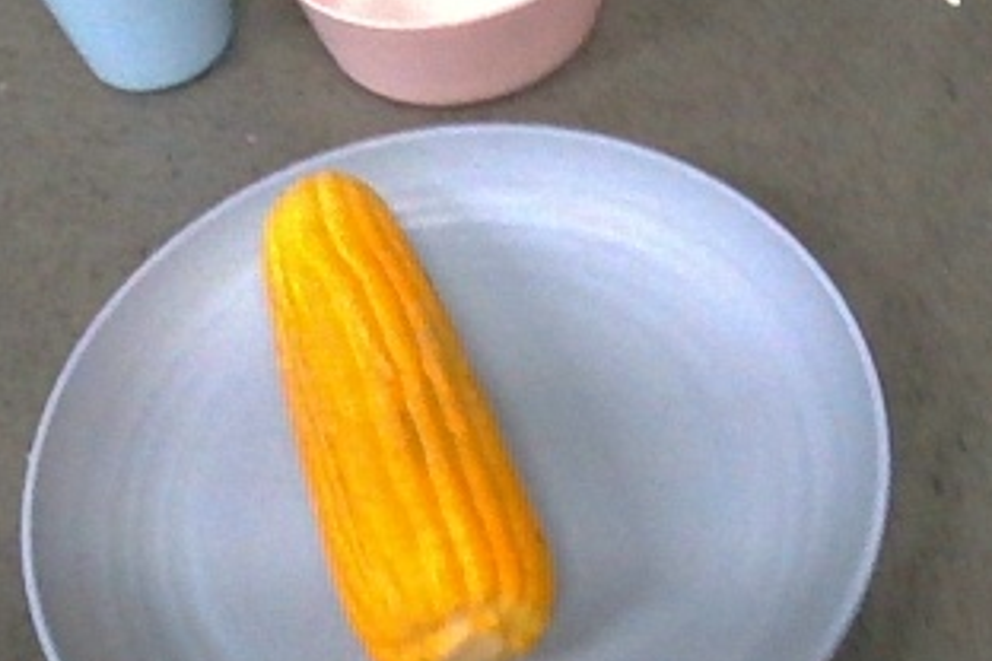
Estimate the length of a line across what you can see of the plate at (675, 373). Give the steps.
Actual span ~ 21.9 cm
Edge pixels: (27, 498), (885, 498)
Span in the image = 885 - 27 = 858 px
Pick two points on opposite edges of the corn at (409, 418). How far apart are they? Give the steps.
Actual span ~ 4.8 cm
Edge pixels: (301, 455), (482, 394)
Span in the image = sqrt((482 - 301)**2 + (455 - 394)**2) = 191 px
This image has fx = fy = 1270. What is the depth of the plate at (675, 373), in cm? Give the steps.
Distance = focal length * actual span / span in the image = 1270 * 21.9 / 858 = 32.4 cm
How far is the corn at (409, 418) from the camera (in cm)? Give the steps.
Distance = focal length * actual span / span in the image = 1270 * 4.8 / 191 = 31.9 cm
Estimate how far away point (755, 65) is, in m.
0.42
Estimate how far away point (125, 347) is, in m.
0.37
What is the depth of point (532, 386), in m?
0.36
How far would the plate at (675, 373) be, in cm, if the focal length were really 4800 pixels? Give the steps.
Distance = focal length * actual span / span in the image = 4800 * 21.9 / 858 = 122.5 cm
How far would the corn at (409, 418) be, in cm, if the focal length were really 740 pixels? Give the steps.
Distance = focal length * actual span / span in the image = 740 * 4.8 / 191 = 18.6 cm
